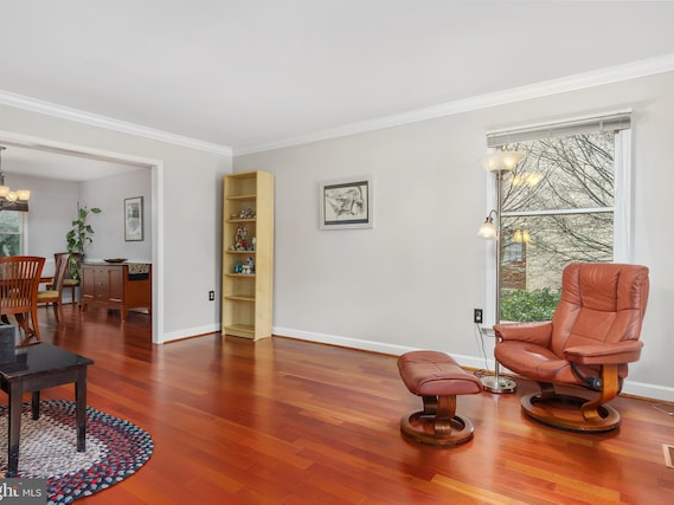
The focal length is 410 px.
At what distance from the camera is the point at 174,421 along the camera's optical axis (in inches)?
101

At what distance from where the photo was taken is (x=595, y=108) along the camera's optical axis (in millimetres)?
3085

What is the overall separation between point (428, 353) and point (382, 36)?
203 cm

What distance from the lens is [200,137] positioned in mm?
4901

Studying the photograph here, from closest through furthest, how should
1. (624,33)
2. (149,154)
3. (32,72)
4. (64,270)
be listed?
(624,33)
(32,72)
(149,154)
(64,270)

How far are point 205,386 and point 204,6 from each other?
2573mm

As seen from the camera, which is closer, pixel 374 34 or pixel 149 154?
pixel 374 34

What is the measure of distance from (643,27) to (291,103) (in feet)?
8.43

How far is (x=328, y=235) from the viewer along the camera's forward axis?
15.2 ft

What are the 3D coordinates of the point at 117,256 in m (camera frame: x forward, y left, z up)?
(7.51, 3.94, -0.07)

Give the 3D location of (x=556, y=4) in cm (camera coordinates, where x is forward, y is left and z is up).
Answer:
(219, -117, 133)

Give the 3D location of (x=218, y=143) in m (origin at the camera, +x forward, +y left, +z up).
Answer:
(5.18, 1.47, 1.36)

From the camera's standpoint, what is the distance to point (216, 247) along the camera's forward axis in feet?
17.5

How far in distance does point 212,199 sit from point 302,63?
2.79 meters

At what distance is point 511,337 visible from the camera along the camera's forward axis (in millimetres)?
2963

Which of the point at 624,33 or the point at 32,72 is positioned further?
the point at 32,72

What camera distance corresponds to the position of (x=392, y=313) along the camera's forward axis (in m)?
4.12

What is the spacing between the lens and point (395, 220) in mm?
4093

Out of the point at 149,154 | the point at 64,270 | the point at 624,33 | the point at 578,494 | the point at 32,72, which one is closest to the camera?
the point at 578,494

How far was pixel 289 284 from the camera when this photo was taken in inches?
195

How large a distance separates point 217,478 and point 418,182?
2958 millimetres

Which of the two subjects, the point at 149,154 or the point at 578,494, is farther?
the point at 149,154

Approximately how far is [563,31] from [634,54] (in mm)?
712
